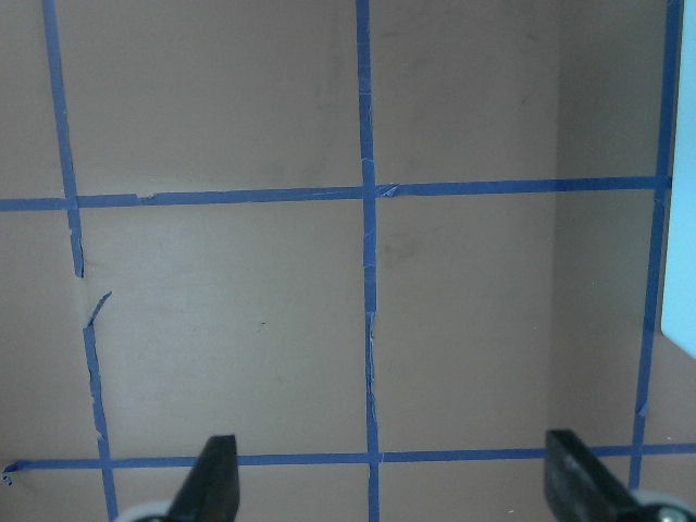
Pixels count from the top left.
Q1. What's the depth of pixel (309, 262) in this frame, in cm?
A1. around 42.4 centimeters

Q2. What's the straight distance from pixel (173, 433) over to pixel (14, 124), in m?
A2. around 0.294 meters

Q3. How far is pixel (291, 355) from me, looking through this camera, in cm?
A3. around 44.1 centimeters

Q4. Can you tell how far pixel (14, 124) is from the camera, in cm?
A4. around 40.4 centimeters

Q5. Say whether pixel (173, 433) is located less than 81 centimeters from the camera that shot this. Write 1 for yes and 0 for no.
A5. 1

